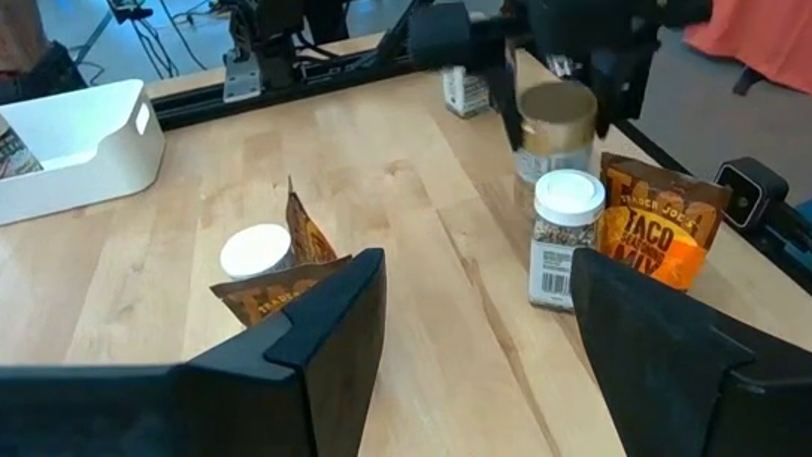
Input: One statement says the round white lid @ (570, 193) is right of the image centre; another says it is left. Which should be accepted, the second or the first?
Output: the first
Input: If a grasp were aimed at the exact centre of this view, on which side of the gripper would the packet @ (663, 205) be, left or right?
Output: right
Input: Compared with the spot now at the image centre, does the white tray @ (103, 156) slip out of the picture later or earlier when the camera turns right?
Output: earlier
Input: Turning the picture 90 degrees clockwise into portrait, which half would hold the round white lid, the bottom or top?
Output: bottom
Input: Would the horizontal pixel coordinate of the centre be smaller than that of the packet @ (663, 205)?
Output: yes
